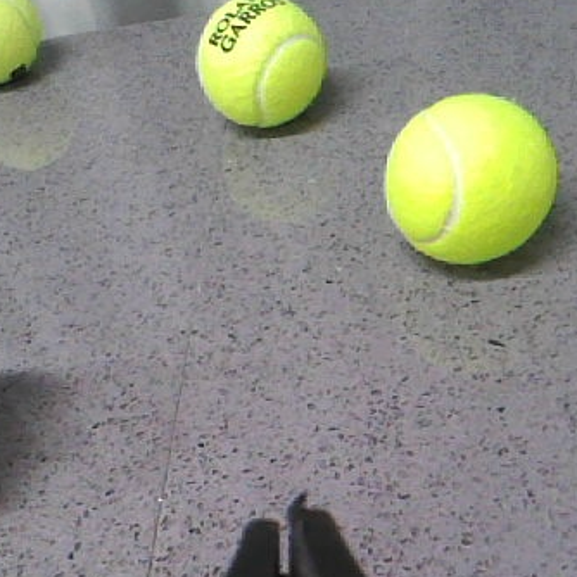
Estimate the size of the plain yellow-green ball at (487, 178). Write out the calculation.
Real span ≈ 6.6 cm
Edge pixels: (386, 178), (557, 178)
Span in pixels = 557 - 386 = 171 px
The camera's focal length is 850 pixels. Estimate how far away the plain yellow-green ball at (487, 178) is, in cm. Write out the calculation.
Depth = focal length × real span / span in pixels = 850 × 6.6 / 171 = 32.8 cm
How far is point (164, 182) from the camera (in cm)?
44.8
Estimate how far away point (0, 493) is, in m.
0.312
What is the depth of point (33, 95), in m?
0.549
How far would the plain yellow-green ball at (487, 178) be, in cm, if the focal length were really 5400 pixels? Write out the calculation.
Depth = focal length × real span / span in pixels = 5400 × 6.6 / 171 = 208.4 cm
